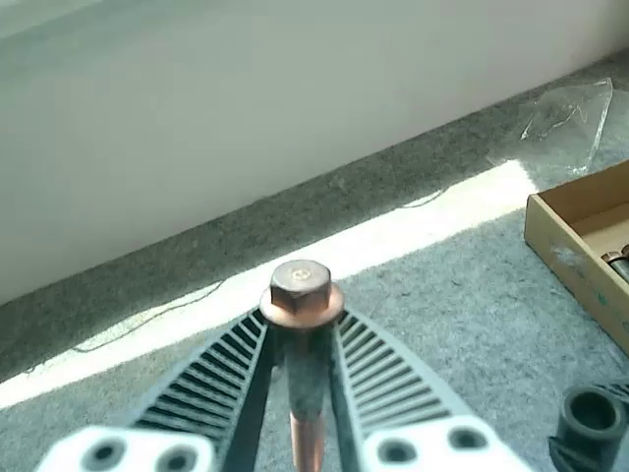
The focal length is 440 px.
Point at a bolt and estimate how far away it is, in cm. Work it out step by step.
Location: (300, 282)
Endpoints: (270, 287), (330, 287)
Apparent span = 330 - 270 = 60 px
True span ≈ 1.4 cm
Depth = focal length · true span / apparent span = 440 · 1.4 / 60 = 10.3 cm
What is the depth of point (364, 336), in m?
0.102
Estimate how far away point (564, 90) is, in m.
0.480
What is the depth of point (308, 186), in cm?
51.8
